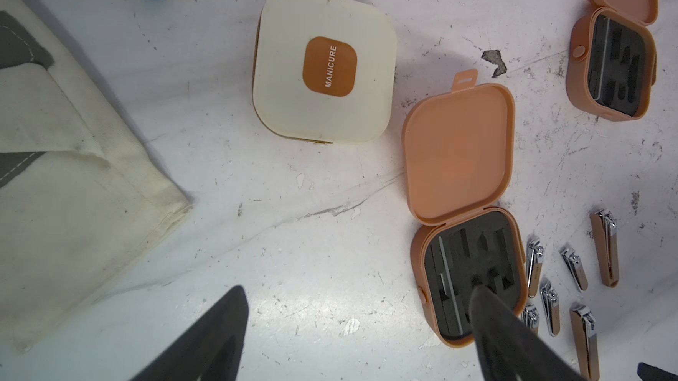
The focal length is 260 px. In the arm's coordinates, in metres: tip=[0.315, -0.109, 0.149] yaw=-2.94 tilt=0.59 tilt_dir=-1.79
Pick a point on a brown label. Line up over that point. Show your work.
Brown label: pixel (331, 59)
Going straight down, the gripper lands at: (322, 227)
Gap right in the picture ≈ 0.002 m
Gap up in the picture ≈ 0.125 m
Picture right, in the arm's axes = (cos(yaw), sin(yaw)) = (cos(-2.94), sin(-2.94)) = (-0.980, -0.200)
Picture up, in the arm's axes = (-sin(yaw), cos(yaw)) = (0.200, -0.980)
Move = gap right * picture right + gap up * picture up = 0.002 * (-0.980, -0.200) + 0.125 * (0.200, -0.980) = (0.023, -0.123) m
Target = tip + move = (0.315, -0.109) + (0.023, -0.123) = (0.338, -0.232) m
Length of the move = sqrt(0.023^2 + (-0.123)^2) = 0.125 m
Lined up before moving (within 0.02 m)? 0.125 >= 0.02, so no
